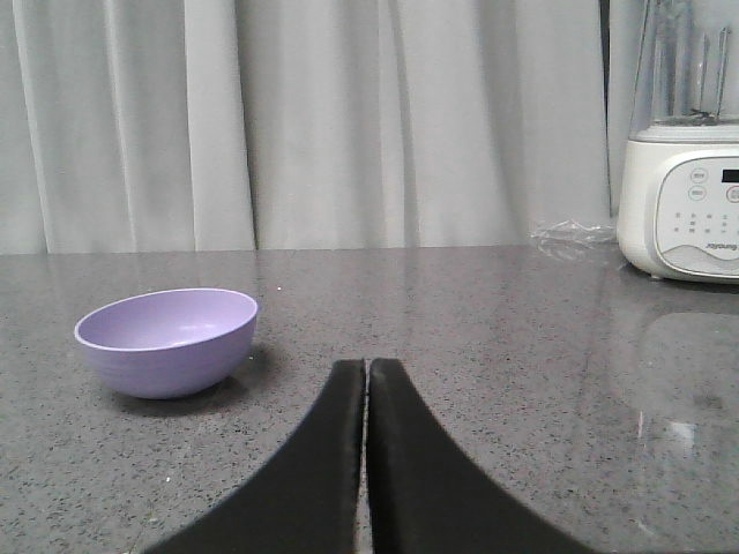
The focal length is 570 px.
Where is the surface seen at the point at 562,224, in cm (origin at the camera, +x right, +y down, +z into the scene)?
(30.3, -5.4, 90.6)

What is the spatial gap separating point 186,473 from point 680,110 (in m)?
0.731

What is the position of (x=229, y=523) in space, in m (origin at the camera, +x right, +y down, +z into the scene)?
(-0.015, 0.029, 0.064)

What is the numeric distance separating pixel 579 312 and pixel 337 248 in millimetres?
409

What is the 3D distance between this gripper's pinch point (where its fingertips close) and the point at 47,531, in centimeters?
27.3

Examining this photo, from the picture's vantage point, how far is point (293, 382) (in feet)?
1.512

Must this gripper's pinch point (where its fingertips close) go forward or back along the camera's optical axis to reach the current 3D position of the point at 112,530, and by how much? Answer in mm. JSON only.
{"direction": "forward", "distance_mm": 184}

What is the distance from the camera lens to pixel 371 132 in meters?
0.872

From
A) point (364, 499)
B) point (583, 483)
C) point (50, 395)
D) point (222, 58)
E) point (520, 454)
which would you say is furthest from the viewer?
point (222, 58)

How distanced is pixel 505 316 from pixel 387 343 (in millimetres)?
140

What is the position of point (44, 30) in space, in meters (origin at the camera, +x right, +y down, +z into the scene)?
(-0.460, -0.325, 0.824)

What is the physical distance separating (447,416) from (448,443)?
0.335 m

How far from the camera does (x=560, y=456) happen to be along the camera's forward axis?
35.8 cm

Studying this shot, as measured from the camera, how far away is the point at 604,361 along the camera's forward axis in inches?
19.15

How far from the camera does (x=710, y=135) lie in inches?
25.03

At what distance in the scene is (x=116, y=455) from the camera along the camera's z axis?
0.369 m

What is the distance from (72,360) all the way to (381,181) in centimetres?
51.6

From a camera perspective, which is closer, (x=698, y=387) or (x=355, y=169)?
(x=698, y=387)

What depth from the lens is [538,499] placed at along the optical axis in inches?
12.61

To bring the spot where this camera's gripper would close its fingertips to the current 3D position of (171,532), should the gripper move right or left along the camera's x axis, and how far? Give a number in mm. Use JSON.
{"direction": "left", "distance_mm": 102}

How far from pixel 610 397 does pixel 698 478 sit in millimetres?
96

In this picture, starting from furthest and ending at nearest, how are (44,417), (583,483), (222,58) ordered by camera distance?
1. (222,58)
2. (44,417)
3. (583,483)

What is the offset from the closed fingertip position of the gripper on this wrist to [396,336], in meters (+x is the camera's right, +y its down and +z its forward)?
(0.026, 0.044, 0.431)

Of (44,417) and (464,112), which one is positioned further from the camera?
(464,112)

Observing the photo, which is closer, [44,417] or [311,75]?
[44,417]

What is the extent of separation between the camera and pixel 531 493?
1.066ft

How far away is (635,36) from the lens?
79.7 cm
